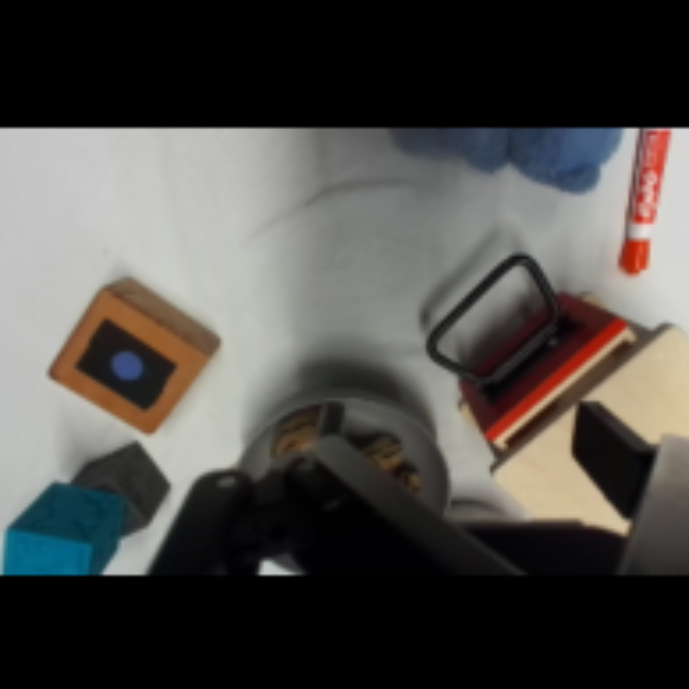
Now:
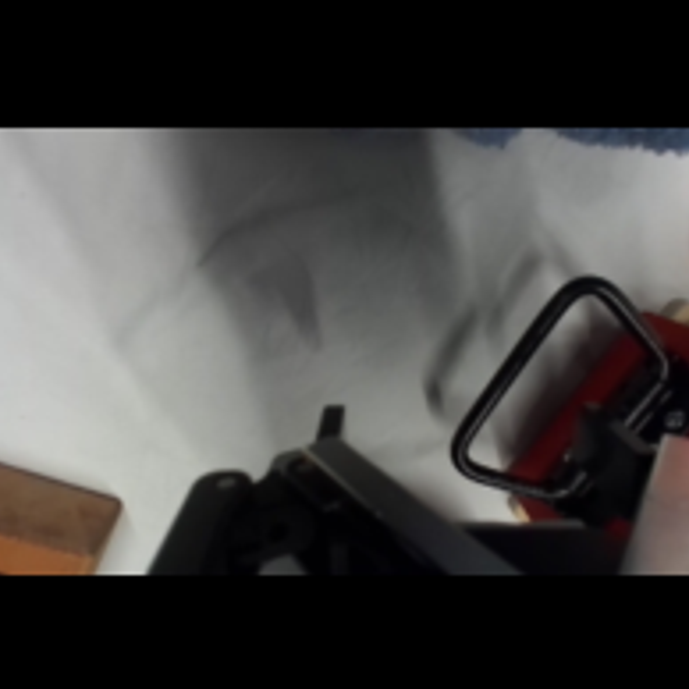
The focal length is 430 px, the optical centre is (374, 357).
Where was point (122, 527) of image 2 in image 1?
[218, 355]
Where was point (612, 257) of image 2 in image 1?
[549, 255]
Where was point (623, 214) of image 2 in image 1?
[560, 231]
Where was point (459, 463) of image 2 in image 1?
[430, 352]
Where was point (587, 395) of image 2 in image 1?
[518, 337]
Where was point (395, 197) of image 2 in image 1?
[427, 190]
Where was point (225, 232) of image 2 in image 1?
[326, 189]
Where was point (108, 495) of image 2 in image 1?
[215, 334]
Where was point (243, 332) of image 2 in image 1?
[320, 250]
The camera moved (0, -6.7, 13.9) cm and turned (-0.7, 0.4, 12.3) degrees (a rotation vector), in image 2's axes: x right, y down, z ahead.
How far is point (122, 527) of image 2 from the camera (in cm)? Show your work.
Same point in image 1: (218, 355)
Lens distortion: small
With the camera's turn undone = (218, 355) rotated by (0.7, -0.4, -12.3) degrees = (217, 383)
Shift in y = 383 - 527 = -144 px
Pixels from centre = 383 - 357 = 26 px
Depth = (focal length * move down - pixels from centre * move ahead) / shift = (430 * (-6.7) - 26 * 13.9) / (-144) = (-2881 - 361.4) / (-144) = -3242.4 / (-144) = 22.5 cm
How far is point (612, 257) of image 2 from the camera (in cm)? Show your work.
Same point in image 1: (549, 255)
Lens distortion: small
With the camera's turn undone = (549, 255) rotated by (0.7, -0.4, -12.3) degrees = (520, 215)
Shift in x = 520 - 612 = -92 px
Pixels from centre = 520 - 374 = 146 px
Depth = (focal length * move right - pixels from centre * move ahead) / shift = (430 * 0 - 146 * 13.9) / (-92) = (0 - 2029.4) / (-92) = -2029.4 / (-92) = 22.1 cm
